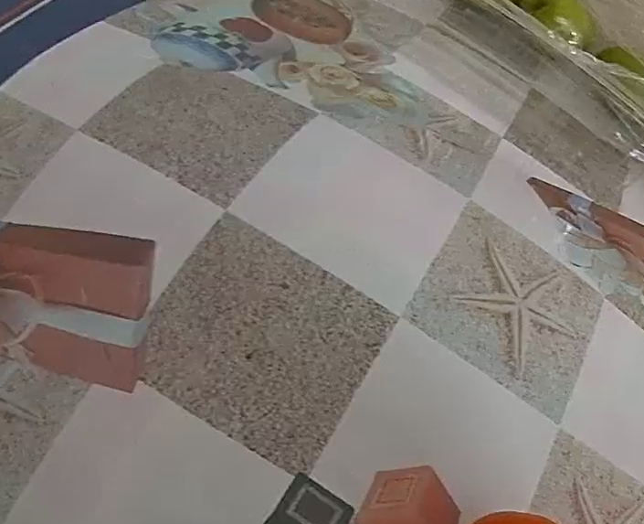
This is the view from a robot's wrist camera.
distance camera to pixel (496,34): 26 cm.
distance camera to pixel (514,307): 19 cm.
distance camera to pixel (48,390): 14 cm.
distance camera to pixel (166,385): 15 cm.
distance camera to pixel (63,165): 18 cm.
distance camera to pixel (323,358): 16 cm.
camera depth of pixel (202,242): 17 cm.
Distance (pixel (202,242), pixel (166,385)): 5 cm.
